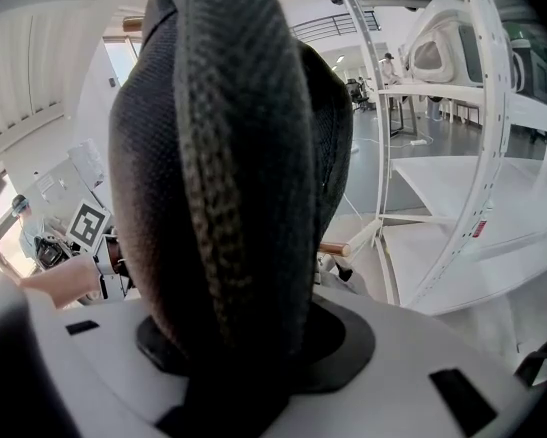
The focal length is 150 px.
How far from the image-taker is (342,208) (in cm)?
108.7

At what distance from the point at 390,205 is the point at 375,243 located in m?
0.341

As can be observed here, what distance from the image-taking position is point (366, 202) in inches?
41.14

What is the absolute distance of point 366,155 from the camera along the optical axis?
5.216 ft

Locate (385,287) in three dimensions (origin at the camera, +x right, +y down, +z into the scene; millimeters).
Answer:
(709, 432, 810)

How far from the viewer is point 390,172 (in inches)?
27.17

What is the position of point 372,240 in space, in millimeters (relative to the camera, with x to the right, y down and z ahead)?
(745, 166, 1045)

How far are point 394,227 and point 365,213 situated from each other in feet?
0.794

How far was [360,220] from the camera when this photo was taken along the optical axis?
0.987 m

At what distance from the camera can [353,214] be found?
100.3 cm

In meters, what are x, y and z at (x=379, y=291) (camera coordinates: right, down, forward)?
(0.673, 0.457, 0.818)

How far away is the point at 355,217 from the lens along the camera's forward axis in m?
0.991

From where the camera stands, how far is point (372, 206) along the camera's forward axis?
3.250 feet

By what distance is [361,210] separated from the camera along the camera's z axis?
3.298ft
